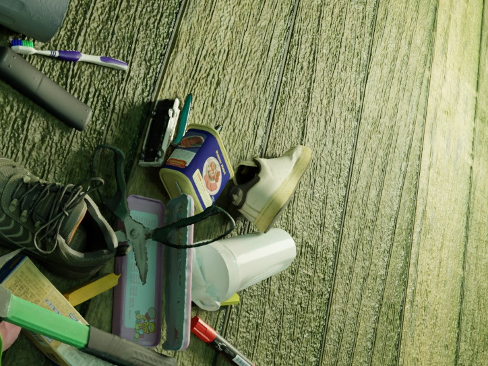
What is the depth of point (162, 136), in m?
0.90
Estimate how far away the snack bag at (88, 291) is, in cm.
80.6
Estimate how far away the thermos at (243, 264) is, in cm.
94.6
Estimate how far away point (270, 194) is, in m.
0.99
